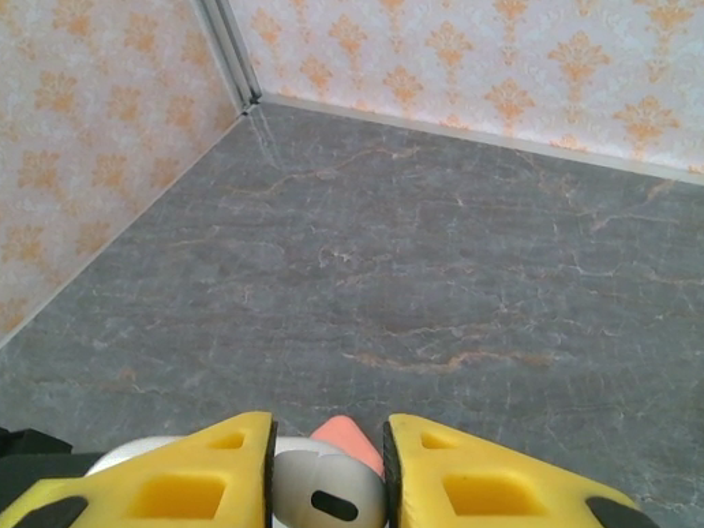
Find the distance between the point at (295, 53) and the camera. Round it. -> Depth: 75 centimeters.
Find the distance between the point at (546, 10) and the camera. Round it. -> Depth: 52 centimeters.
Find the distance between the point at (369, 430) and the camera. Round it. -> Depth: 44 centimeters.
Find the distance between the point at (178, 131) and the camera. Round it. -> Depth: 78 centimeters.
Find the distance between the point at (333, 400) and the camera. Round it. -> Depth: 46 centimeters.
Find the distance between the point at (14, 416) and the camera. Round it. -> Depth: 51 centimeters.
